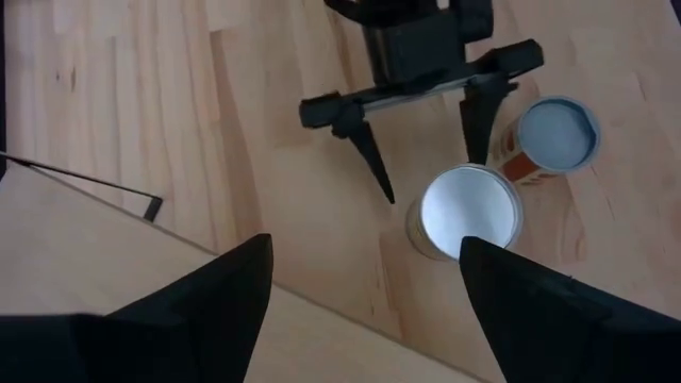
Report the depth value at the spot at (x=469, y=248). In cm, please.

10 cm

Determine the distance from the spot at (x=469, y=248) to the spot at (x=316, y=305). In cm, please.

10 cm

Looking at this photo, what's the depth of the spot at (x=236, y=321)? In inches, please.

3 in

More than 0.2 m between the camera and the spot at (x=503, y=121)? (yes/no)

yes

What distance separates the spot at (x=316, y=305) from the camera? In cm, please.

18 cm

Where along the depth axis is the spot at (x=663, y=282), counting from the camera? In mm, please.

303 mm

